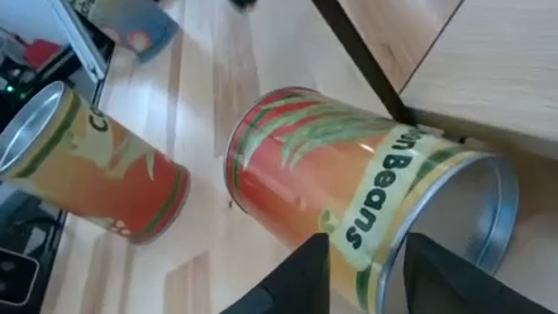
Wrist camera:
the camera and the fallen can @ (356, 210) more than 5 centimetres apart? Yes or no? Yes.
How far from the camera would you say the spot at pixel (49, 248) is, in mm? 389 millimetres from the camera.
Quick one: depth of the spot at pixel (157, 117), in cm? The spot at pixel (157, 117) sits about 46.7 centimetres away.
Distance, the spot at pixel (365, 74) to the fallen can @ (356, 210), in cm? Somewhere around 6.3 centimetres.
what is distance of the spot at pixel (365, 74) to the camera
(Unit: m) The depth is 0.158 metres.
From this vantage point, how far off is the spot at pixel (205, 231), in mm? Close to 279 millimetres.
